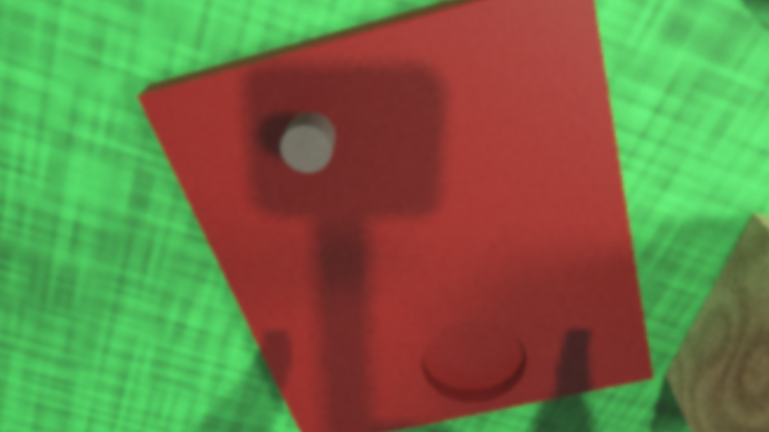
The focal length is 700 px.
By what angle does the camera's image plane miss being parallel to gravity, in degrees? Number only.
61

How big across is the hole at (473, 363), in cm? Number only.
4

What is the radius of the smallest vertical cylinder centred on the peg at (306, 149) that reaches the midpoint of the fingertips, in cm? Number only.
5

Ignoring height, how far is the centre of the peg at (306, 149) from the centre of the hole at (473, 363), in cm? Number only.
9

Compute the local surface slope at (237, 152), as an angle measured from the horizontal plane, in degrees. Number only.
0

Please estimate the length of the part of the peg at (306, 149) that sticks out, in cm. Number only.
1

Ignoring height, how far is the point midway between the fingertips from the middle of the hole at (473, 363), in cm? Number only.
5

